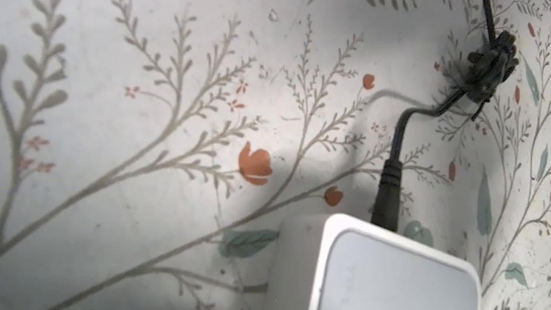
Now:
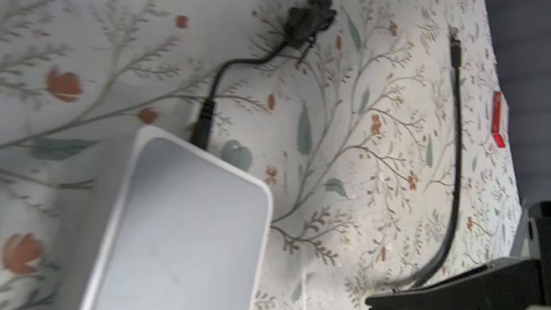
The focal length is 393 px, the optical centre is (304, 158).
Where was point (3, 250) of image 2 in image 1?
out of view
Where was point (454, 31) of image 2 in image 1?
out of view
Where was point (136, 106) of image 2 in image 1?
[322, 185]
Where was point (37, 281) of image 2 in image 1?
out of view
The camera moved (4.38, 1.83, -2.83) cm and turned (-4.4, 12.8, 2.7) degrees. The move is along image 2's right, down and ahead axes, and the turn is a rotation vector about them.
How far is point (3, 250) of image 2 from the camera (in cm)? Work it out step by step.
Same point in image 1: out of view, so can't triangulate
Estimated depth ≈ 11.9 cm
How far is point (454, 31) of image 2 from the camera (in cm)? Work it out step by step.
Same point in image 1: out of view, so can't triangulate
Estimated depth ≈ 47.4 cm
